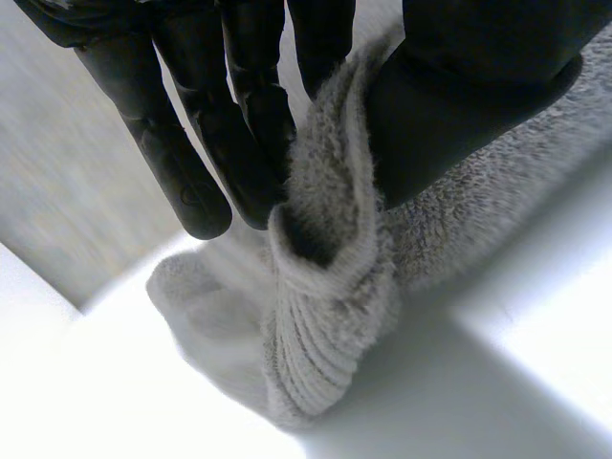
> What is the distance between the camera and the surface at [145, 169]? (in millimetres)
589
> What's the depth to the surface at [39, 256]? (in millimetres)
585
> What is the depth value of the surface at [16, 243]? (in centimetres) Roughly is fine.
57
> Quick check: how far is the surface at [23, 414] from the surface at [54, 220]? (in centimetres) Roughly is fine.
29
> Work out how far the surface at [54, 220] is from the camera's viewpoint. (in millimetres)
576
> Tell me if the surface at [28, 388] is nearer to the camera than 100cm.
Yes
